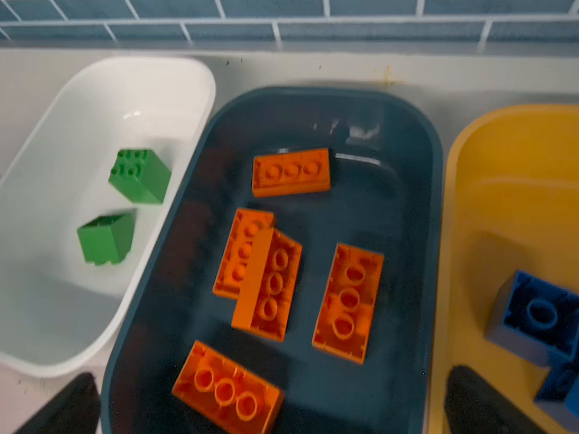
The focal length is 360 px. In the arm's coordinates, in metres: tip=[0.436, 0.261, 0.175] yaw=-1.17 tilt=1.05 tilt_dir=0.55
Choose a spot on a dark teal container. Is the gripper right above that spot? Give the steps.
Dark teal container: pixel (384, 192)
Going straight down, the gripper lands at: (327, 408)
Error right in the picture ≈ 0.057 m
Error up in the picture ≈ 0.135 m
Picture right, in the arm's axes = (cos(yaw), sin(yaw)) = (cos(-1.17), sin(-1.17)) = (0.390, -0.921)
Picture up, in the arm's axes = (-sin(yaw), cos(yaw)) = (0.921, 0.390)
Move = error right · picture right + error up · picture up = 0.057 · (0.390, -0.921) + 0.135 · (0.921, 0.390) = (0.147, 0.000) m
Goal = tip + move = (0.436, 0.261) + (0.147, 0.000) = (0.583, 0.261) m
Distance to move = √(0.147² + 0.000²) = 0.147 m
Lined up (within 0.02 m)? 0.147 ≥ 0.02, so no
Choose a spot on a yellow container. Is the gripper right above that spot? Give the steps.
Yellow container: pixel (575, 209)
Going straight down, the gripper lands at: (327, 408)
Error right in the picture ≈ 0.179 m
Error up in the picture ≈ 0.107 m
Picture right, in the arm's axes = (cos(yaw), sin(yaw)) = (cos(-1.17), sin(-1.17)) = (0.390, -0.921)
Picture up, in the arm's axes = (-sin(yaw), cos(yaw)) = (0.921, 0.390)
Move = error right · picture right + error up · picture up = 0.179 · (0.390, -0.921) + 0.107 · (0.921, 0.390) = (0.168, -0.123) m
Goal = tip + move = (0.436, 0.261) + (0.168, -0.123) = (0.604, 0.138) m
Distance to move = √(0.168² + (-0.123)²) = 0.208 m
Lined up (within 0.02 m)? 0.208 ≥ 0.02, so no
